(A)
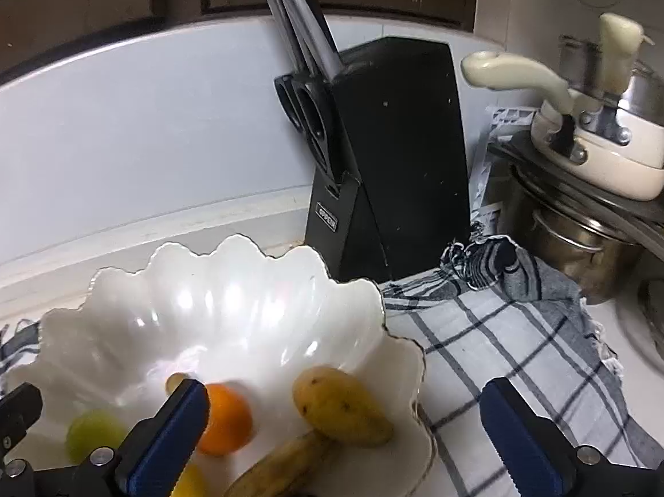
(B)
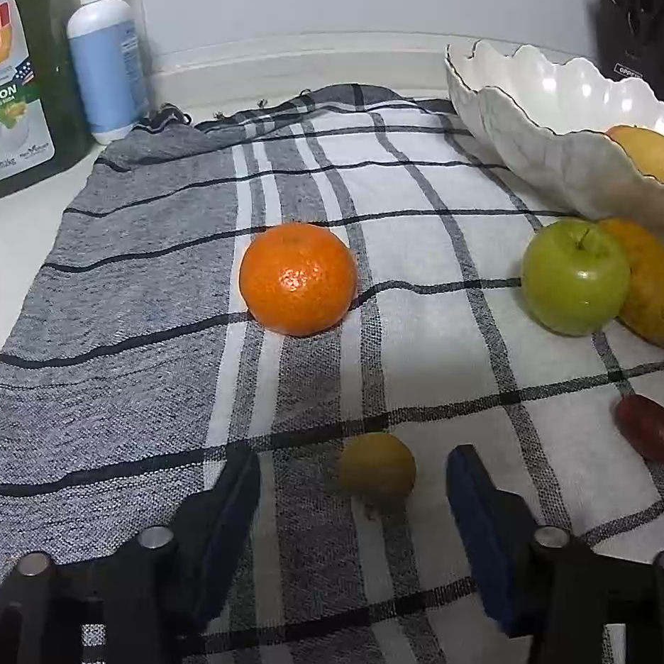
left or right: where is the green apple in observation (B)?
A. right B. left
A.
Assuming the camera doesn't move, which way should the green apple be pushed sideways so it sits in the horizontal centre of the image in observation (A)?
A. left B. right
B.
